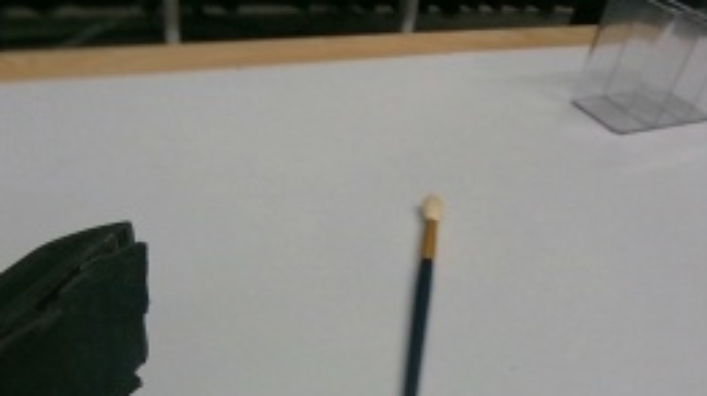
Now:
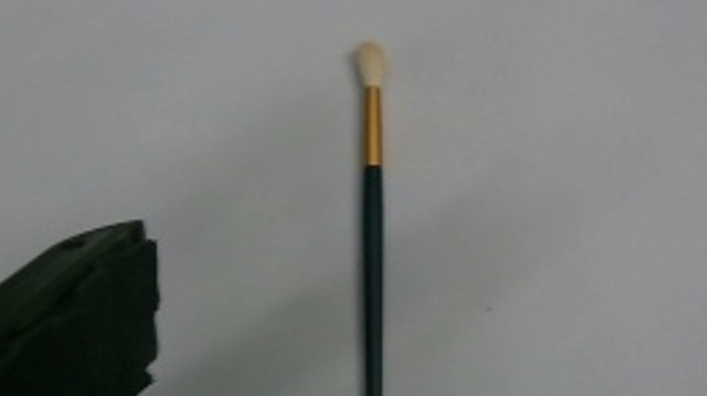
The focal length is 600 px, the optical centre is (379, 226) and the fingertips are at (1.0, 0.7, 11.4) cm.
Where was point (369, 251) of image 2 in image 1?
[418, 311]
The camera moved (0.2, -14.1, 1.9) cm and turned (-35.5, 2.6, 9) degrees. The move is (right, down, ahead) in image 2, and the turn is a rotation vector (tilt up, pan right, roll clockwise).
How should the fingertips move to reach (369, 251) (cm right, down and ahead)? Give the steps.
Same point in image 1: (418, 311)
Lens distortion: small
Without the rotation = (418, 311) rotated by (35.5, -2.6, -9) degrees = (375, -90)
Disparity in y = -90 - 251 = -341 px
Pixels from centre = -90 - 226 = -316 px
Depth = (focal length * move down - pixels from centre * move ahead) / disparity = (600 * (-14.1) - (-316) * 1.9) / (-341) = (-8460 - (-600.4)) / (-341) = -7859.6 / (-341) = 23.0 cm
Right of the camera = (x - centre x) * depth / focal length = (369 - 379) * 23.0 / 600 = -0.4 cm
Down from the camera = (y - centre y) * depth / focal length = (251 - 226) * 23.0 / 600 = 1.0 cm
From the fingertips = (right, down, depth) - fingertips = (-0.4, 1.0, 23.0) - (1.0, 0.7, 11.4) = (-1.4, 0.3, 11.6) cm
Between the fingers? no
